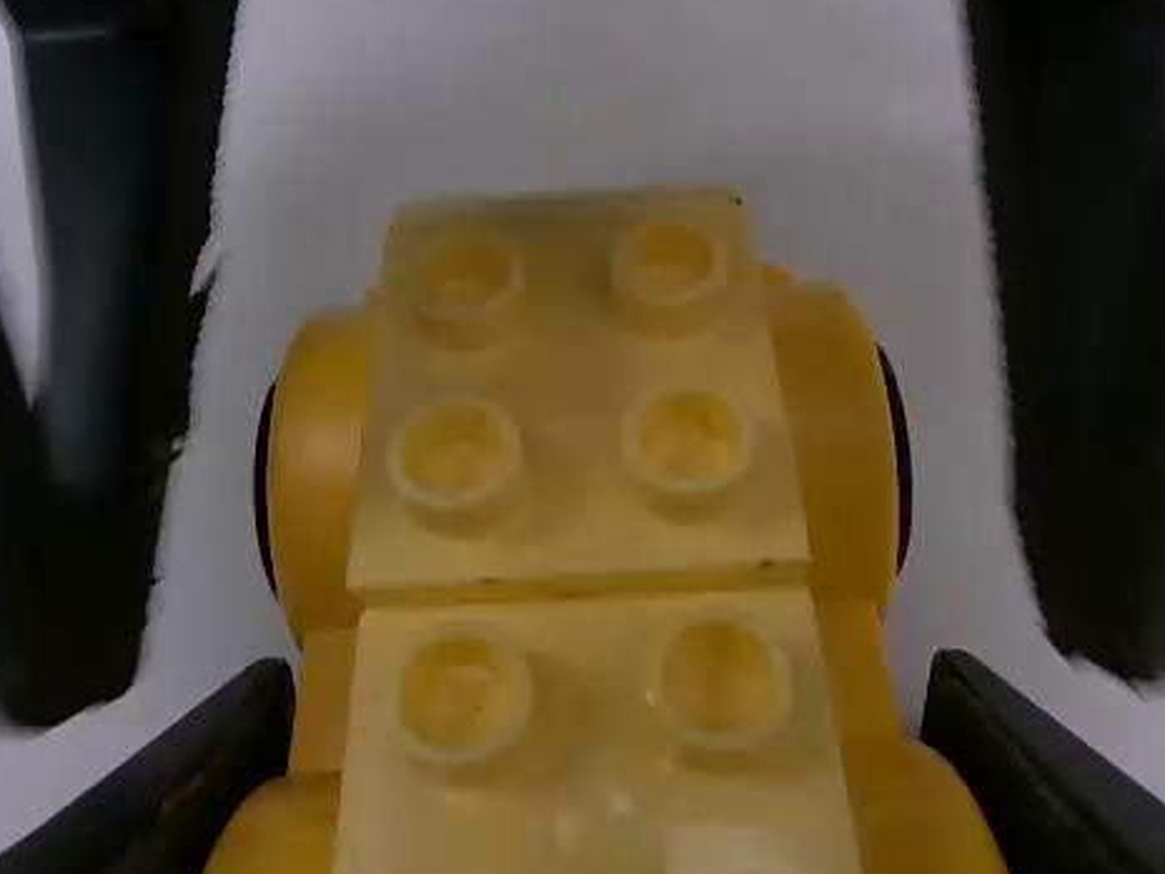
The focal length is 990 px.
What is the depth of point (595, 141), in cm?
15.3
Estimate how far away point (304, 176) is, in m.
0.15
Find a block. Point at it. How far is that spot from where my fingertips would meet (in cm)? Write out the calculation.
Where the fingertips would meet: at (616, 717), depth: about 9.5 cm
Block: at (610, 770), depth: about 5.7 cm
Forward = object depth - fingertip depth = 5.7 - 9.5 = -3.8 cm
Right of the fingertips: about -0.1 cm
Down from the fingertips: about -1.1 cm
Straight-line distance = sqrt(forward^2 + right^2 + down^2) = sqrt((-3.8)^2 + (-0.1)^2 + (-1.1)^2) = 4.0 cm
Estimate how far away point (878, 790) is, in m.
0.07
